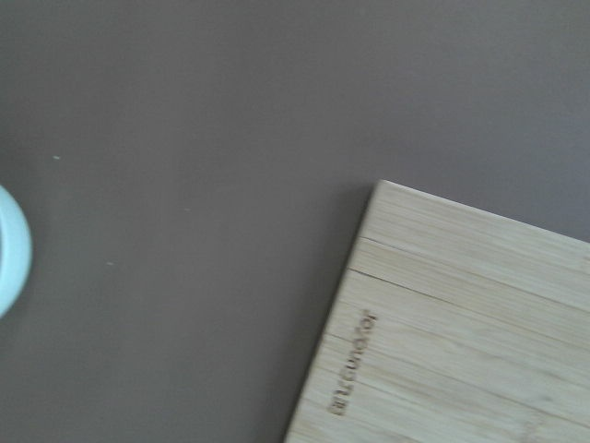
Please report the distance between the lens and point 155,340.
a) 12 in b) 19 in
a
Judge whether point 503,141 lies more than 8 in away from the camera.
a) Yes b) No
a
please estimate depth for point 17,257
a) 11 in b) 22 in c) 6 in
a
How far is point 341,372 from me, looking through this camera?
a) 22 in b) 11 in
b
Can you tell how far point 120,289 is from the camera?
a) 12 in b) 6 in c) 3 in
a
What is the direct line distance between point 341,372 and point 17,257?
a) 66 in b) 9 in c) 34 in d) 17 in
b
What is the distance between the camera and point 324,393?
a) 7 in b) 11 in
b
